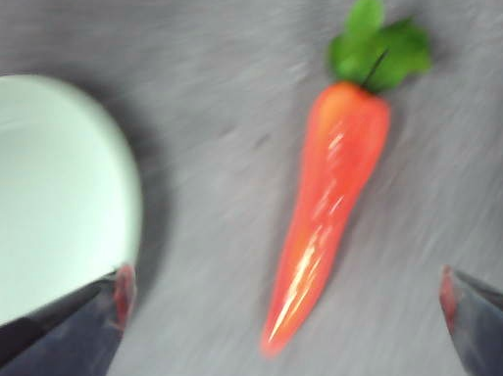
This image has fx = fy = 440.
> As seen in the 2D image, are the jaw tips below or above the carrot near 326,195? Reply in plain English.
In the 2D image, the jaw tips are below the carrot near 326,195.
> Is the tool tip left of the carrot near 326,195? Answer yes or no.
Yes.
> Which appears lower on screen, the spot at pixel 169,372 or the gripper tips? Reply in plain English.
The spot at pixel 169,372 is lower in the picture.
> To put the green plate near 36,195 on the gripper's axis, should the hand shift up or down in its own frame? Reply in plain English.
Move the gripper down.
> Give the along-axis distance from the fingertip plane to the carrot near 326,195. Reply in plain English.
The carrot near 326,195 is 3.7 inches ahead.
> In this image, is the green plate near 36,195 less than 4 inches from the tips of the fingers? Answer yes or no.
No.
